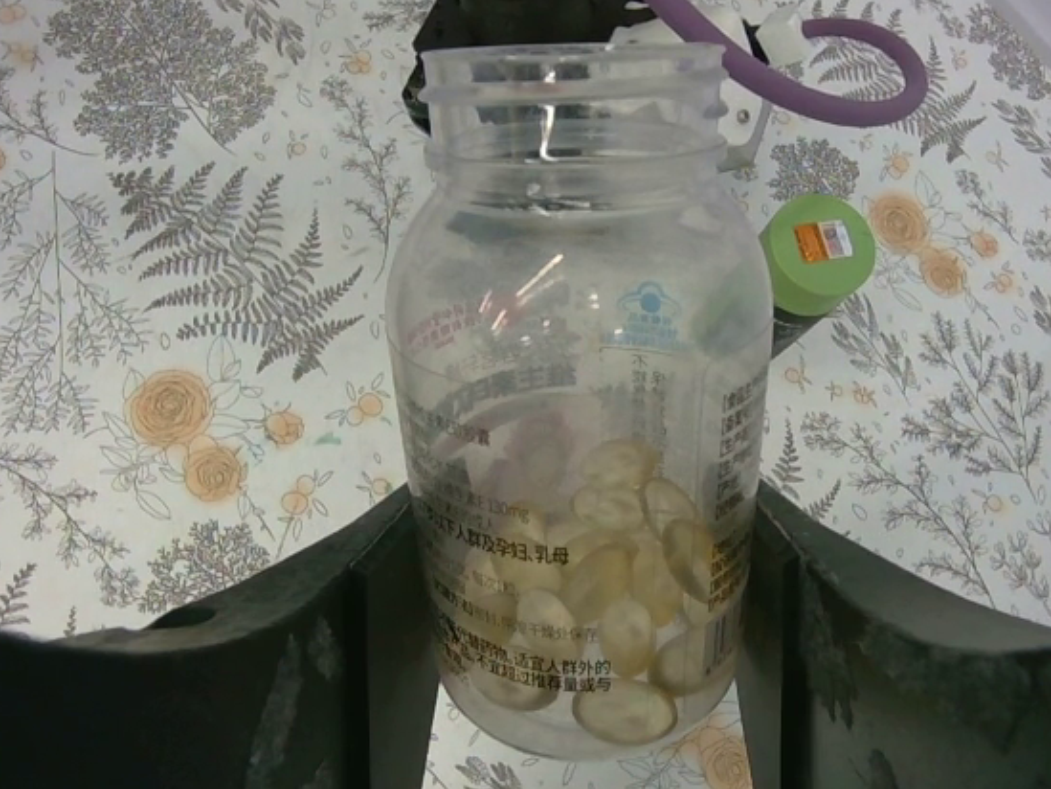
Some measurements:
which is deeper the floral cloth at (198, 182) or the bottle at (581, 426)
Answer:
The floral cloth.
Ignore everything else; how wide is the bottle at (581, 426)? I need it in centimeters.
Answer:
About 4.8 centimeters.
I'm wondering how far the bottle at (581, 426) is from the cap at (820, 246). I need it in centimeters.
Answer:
About 27.0 centimeters.
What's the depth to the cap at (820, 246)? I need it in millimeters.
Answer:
About 329 millimeters.
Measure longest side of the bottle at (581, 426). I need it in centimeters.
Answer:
About 9.1 centimeters.
